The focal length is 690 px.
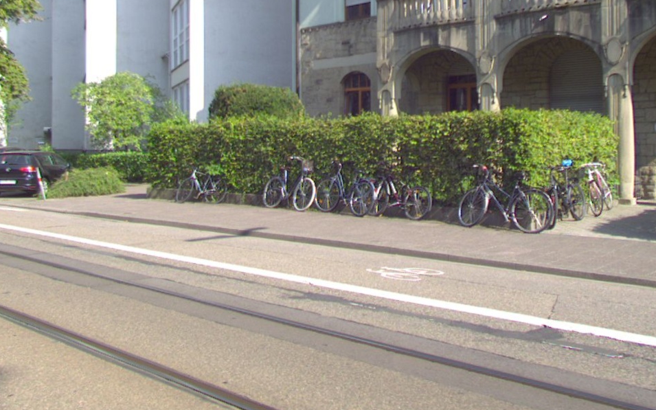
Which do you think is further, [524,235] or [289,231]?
[289,231]

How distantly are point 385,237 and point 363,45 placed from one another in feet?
38.5

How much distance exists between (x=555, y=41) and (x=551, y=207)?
6722mm

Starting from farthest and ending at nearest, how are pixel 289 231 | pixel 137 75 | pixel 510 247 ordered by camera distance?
pixel 137 75
pixel 289 231
pixel 510 247

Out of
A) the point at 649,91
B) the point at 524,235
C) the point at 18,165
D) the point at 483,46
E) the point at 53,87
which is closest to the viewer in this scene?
the point at 524,235

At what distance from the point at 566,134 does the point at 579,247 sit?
327 cm

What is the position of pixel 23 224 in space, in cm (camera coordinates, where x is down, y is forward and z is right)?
(36, 1395, -612)

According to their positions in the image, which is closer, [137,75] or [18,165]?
[18,165]

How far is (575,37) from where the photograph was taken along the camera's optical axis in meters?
14.6

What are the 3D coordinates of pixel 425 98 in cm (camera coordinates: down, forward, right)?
(-294, 1919, 278)

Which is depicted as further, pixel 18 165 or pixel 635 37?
pixel 18 165

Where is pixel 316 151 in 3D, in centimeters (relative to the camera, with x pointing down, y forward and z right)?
(-113, 1473, -25)

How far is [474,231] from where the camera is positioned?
1128 centimetres

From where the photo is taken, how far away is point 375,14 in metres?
20.8

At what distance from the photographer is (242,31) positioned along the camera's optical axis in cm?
2849

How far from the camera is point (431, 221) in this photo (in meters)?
12.5

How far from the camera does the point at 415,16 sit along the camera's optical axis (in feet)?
56.8

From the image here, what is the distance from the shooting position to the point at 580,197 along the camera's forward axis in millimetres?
12257

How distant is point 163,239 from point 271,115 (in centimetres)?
728

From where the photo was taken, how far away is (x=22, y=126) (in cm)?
4411

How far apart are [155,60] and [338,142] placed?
74.3ft

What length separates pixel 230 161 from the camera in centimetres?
1672

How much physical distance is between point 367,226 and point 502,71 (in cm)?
636
